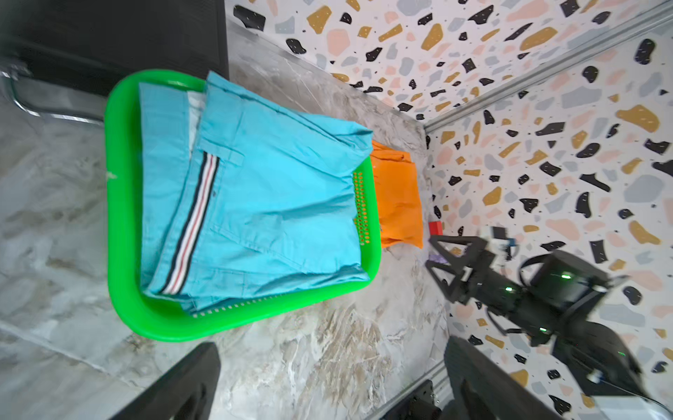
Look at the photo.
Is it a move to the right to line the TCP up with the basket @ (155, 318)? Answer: No
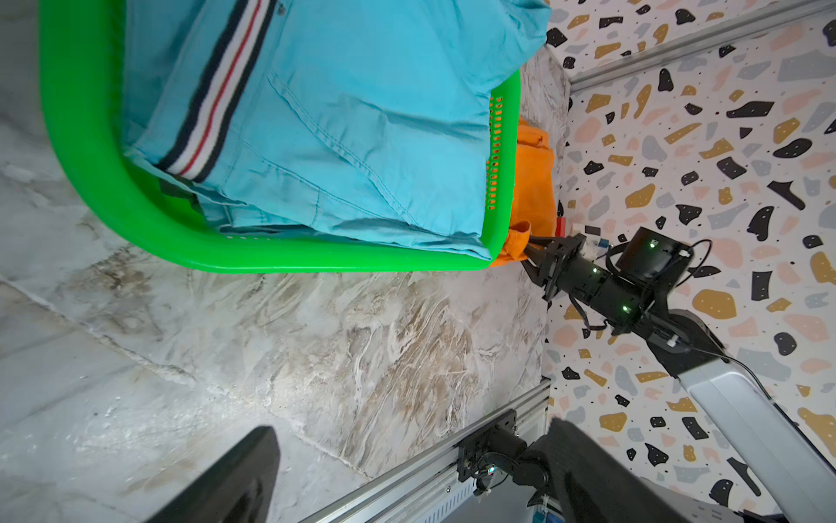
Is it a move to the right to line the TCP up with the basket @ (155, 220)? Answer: No
